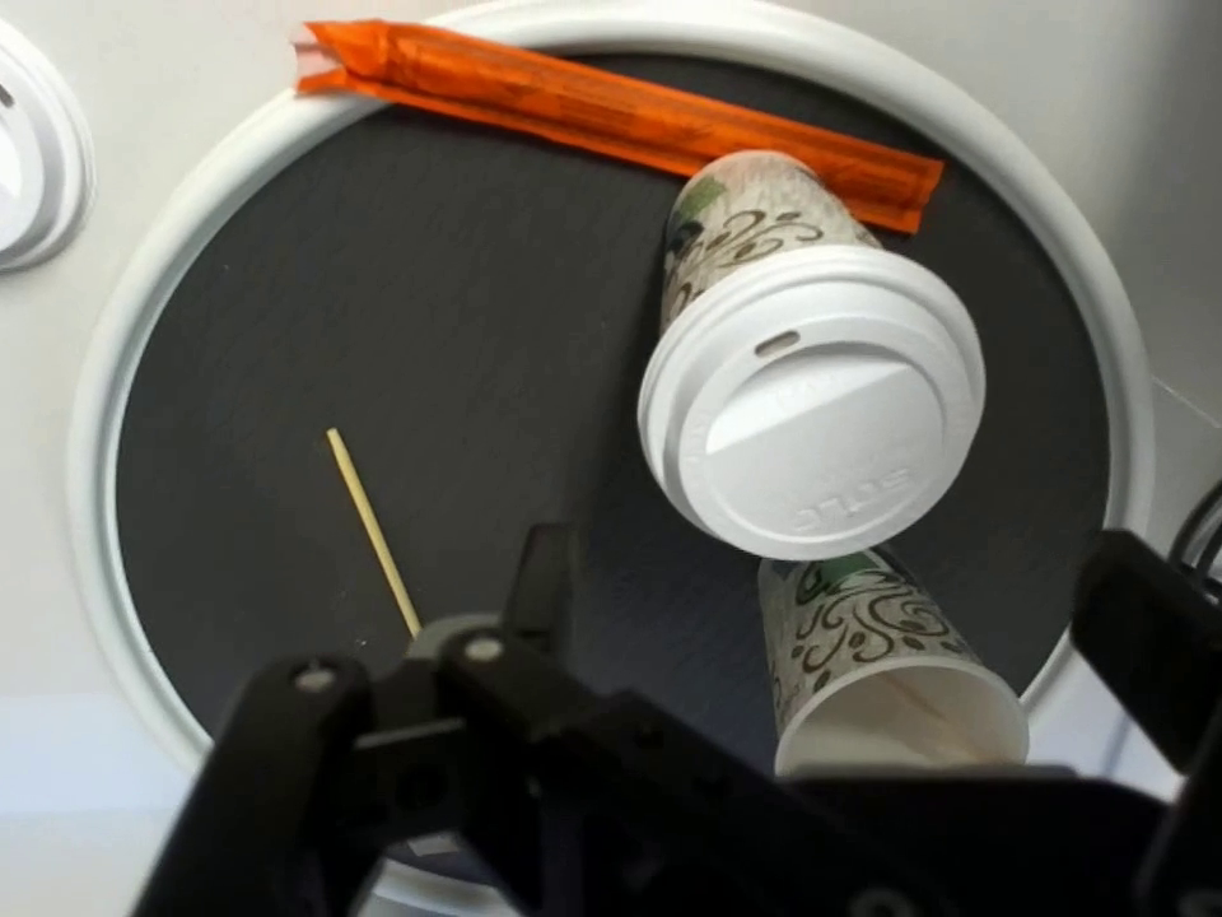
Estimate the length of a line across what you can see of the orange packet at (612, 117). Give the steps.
Real size ~ 21.9 cm
Endpoints: (299, 45), (933, 191)
Size in pixels = sqrt((933 - 299)**2 + (191 - 45)**2) = 651 px
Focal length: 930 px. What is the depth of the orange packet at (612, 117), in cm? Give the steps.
Depth = focal length * real size / size in pixels = 930 * 21.9 / 651 = 31.3 cm
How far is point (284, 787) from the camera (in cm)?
9.0
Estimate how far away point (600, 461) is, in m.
0.383
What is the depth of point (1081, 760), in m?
0.521
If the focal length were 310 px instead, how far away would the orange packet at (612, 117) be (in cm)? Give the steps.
Depth = focal length * real size / size in pixels = 310 * 21.9 / 651 = 10.4 cm
